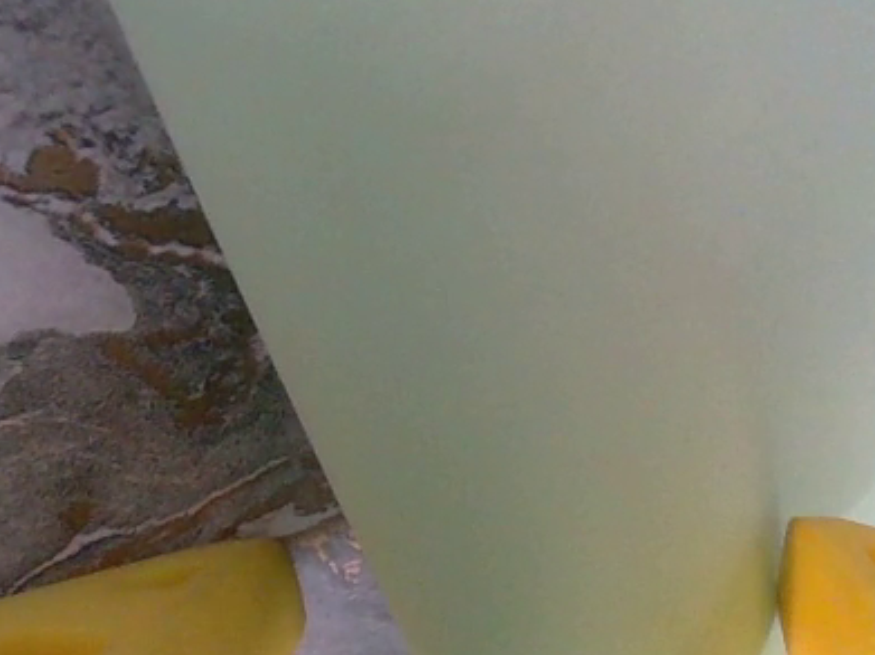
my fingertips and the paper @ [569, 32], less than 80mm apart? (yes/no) Yes.
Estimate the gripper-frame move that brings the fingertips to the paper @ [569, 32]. 4mm right, 55mm up and 9mm forward.
